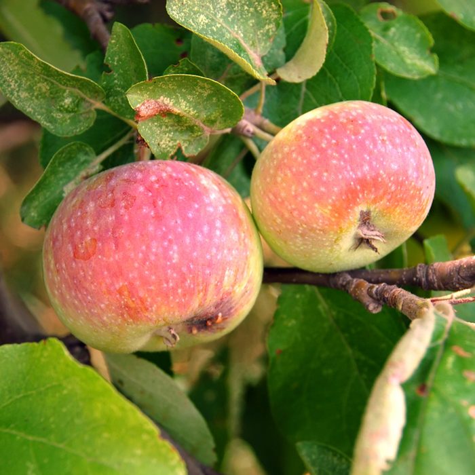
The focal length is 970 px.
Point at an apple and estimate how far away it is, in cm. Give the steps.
Location: (151, 258)
Edges: (43, 268), (259, 245)
Apparent span = sqrt((259 - 43)^2 + (268 - 245)^2) = 217 px
Actual span ≈ 6.3 cm
Distance = focal length * actual span / apparent span = 970 * 6.3 / 217 = 28.2 cm
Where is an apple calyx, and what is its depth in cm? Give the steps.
Location: (368, 232)
Edges: (362, 210), (376, 253)
Apparent span = sqrt((376 - 362)^2 + (253 - 210)^2) = 45 px
Actual span ≈ 1.4 cm
Distance = focal length * actual span / apparent span = 970 * 1.4 / 45 = 30.2 cm
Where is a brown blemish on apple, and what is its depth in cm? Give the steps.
Location: (207, 321)
Edges: (188, 327), (231, 313)
Apparent span = sqrt((231 - 188)^2 + (327 - 313)^2) = 45 px
Actual span ≈ 1.4 cm
Distance = focal length * actual span / apparent span = 970 * 1.4 / 45 = 30.2 cm
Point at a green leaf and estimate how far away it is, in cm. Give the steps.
Location: (325, 363)
Edges: (314, 440), (336, 291)
Apparent span = sqrt((336 - 314)^2 + (440 - 291)^2) = 151 px
Actual span ≈ 5.7 cm
Distance = focal length * actual span / apparent span = 970 * 5.7 / 151 = 36.6 cm
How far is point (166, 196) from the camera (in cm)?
28.1
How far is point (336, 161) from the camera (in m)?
0.28
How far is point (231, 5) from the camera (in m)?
0.30
